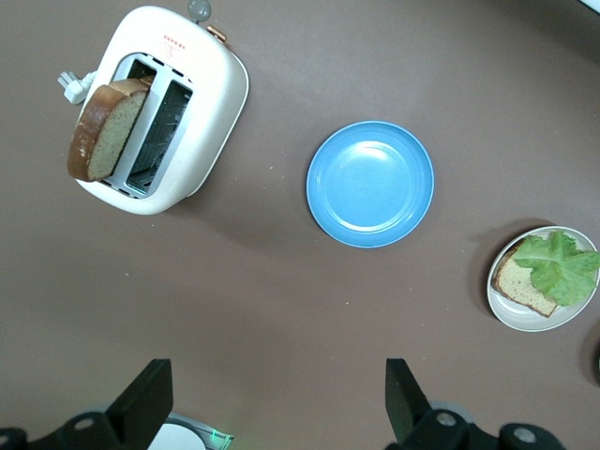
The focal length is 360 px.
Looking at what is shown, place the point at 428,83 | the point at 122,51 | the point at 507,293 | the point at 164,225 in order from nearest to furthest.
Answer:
1. the point at 122,51
2. the point at 428,83
3. the point at 164,225
4. the point at 507,293

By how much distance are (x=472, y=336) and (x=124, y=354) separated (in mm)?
642

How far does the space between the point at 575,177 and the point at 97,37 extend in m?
0.77

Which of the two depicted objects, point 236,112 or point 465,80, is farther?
point 465,80

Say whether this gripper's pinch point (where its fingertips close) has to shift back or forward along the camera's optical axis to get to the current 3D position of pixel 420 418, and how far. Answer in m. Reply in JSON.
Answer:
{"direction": "back", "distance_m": 0.053}

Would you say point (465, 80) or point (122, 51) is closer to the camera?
point (122, 51)

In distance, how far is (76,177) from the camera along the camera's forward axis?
351mm

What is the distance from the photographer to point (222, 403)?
694mm

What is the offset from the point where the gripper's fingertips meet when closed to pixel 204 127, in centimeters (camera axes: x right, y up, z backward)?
(-9.8, 17.5, -23.4)

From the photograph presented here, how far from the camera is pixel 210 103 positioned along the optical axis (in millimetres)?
391

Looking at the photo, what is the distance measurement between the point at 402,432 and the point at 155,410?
89 mm

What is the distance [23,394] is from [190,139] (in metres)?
0.63

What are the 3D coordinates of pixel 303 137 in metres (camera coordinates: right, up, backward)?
(0.000, 0.142, -0.561)

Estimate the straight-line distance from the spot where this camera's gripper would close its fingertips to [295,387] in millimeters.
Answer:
579

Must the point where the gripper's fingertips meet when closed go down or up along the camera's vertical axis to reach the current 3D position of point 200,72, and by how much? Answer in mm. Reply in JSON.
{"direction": "up", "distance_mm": 227}

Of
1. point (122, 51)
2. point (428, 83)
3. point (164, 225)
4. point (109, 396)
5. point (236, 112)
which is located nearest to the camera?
point (122, 51)

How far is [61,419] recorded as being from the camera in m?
0.69

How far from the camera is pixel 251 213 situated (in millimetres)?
591

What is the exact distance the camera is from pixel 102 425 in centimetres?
10.3

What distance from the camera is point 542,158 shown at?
0.59 metres

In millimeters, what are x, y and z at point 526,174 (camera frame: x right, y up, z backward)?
(367, 90, -592)

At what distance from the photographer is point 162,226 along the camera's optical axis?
1.940ft

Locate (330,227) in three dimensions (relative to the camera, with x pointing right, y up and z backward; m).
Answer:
(0.044, 0.003, -0.587)

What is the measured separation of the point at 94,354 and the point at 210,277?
26.7cm

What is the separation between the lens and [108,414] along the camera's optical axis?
114mm

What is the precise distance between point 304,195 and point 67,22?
0.41 meters

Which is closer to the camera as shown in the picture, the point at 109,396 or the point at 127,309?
the point at 127,309
